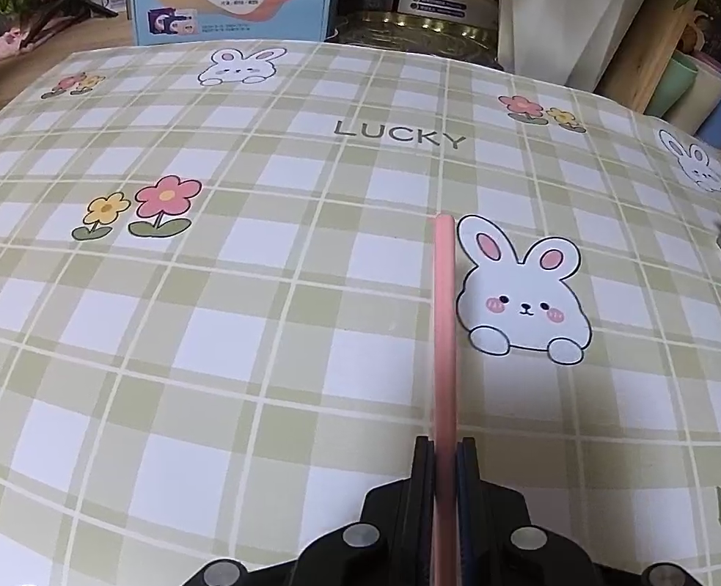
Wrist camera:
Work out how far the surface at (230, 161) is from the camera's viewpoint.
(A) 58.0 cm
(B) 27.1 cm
B
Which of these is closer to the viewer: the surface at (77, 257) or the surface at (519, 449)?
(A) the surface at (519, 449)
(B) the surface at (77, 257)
A
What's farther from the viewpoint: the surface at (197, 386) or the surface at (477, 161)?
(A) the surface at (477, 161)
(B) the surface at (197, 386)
A
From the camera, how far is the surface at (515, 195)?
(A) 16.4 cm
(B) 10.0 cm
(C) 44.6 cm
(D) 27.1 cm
D
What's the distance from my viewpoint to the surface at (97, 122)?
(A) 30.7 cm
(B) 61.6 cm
A
